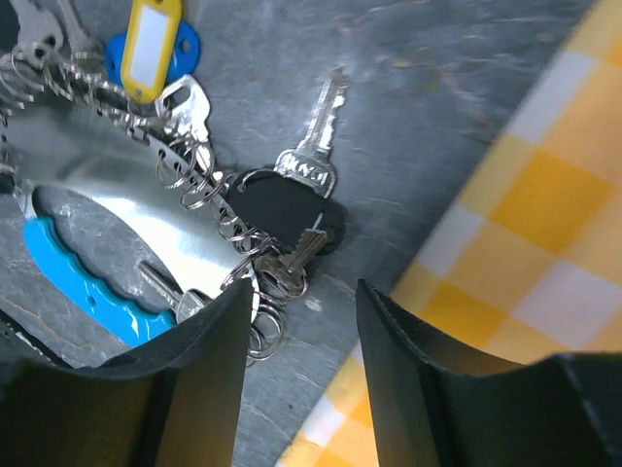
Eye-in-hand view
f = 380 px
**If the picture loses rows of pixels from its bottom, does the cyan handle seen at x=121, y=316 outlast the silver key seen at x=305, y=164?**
no

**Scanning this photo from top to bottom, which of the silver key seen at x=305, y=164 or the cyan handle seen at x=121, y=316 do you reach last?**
the cyan handle

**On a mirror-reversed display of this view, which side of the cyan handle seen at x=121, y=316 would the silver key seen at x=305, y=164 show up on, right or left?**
left

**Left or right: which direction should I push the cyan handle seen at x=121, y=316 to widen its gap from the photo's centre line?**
left

